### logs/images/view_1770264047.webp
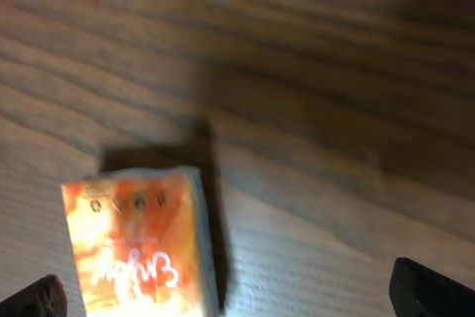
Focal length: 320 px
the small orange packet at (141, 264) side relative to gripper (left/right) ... Left.
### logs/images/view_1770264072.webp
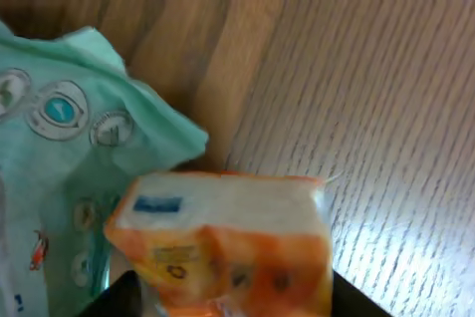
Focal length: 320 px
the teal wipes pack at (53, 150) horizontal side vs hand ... Left.
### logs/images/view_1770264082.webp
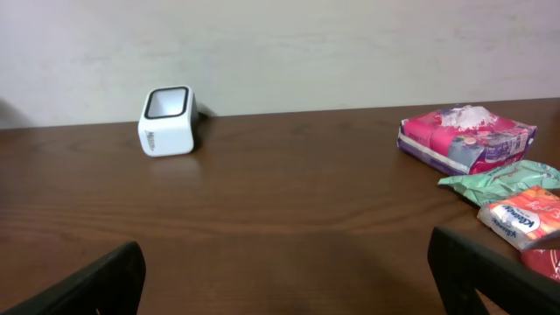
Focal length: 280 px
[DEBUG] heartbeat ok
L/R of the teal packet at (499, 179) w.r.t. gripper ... Right.
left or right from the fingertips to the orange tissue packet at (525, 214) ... Right.
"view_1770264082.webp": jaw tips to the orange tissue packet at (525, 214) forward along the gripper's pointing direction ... 16 cm.
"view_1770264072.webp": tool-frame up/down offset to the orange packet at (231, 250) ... Up by 3 cm.
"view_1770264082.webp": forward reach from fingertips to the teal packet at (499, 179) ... 21 cm.
